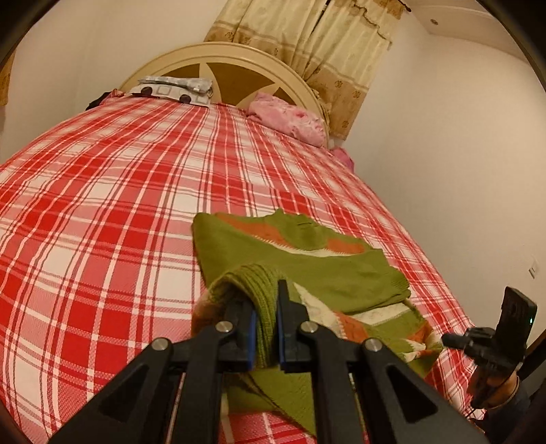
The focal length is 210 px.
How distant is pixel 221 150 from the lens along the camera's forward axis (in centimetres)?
58.3

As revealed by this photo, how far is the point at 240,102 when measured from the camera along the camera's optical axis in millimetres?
1397

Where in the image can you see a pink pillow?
(287,117)

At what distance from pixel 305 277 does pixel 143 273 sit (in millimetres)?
215

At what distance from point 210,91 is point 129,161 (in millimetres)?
1223

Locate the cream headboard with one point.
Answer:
(225,54)

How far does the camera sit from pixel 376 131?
175.7 cm

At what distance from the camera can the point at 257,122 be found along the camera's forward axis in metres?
1.160

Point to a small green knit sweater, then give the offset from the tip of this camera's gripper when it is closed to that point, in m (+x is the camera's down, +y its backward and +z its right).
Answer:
[306,269], offset (0.018, -0.173, 0.060)

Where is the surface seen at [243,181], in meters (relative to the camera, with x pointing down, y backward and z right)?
(-0.123, -0.472, -0.056)

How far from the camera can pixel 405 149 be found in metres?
1.509

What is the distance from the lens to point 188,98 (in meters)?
1.036

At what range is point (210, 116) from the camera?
2.989 feet

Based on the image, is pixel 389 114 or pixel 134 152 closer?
pixel 134 152

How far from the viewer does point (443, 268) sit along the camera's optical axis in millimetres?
1081

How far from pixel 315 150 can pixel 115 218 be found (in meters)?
1.165

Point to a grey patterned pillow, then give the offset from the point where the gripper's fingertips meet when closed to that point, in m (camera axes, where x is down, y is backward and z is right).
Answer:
(173, 89), offset (-0.951, -0.853, -0.589)

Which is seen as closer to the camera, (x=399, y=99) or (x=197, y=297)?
(x=197, y=297)

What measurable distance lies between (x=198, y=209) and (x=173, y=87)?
119.9 cm

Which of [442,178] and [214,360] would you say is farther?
[442,178]

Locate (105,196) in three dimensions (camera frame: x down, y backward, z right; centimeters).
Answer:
(-6.2, -26.6, -26.8)
